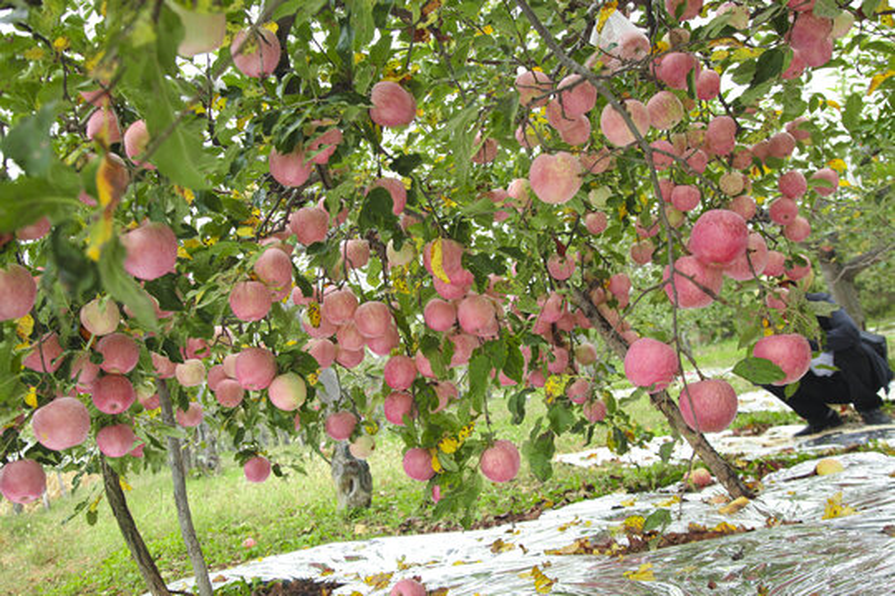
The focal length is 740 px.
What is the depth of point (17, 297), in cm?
97.1
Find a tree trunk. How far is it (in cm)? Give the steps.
Pixel: (670, 409)
Edges: (575, 292), (748, 497)
Apparent span = √((748 - 575)² + (497 - 292)²) = 268 px
True span ≈ 78.9 cm
Distance from the camera = focal length × true span / apparent span = 740 × 78.9 / 268 = 217.9 cm
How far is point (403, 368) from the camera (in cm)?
138.3
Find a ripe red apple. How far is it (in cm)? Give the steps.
Pixel: (708, 404)
Edges: (678, 406), (736, 404)
Apparent span = √((736 - 678)² + (406 - 404)²) = 58 px
True span ≈ 8.3 cm
Distance from the camera = focal length × true span / apparent span = 740 × 8.3 / 58 = 105.9 cm
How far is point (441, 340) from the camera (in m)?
1.365
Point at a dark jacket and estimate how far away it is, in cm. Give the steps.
Pixel: (852, 351)
Edges: (814, 293), (877, 389)
Apparent span = √((877 - 814)² + (389 - 293)²) = 115 px
True span ≈ 57.0 cm
Distance from the camera = focal length × true span / apparent span = 740 × 57.0 / 115 = 366.8 cm
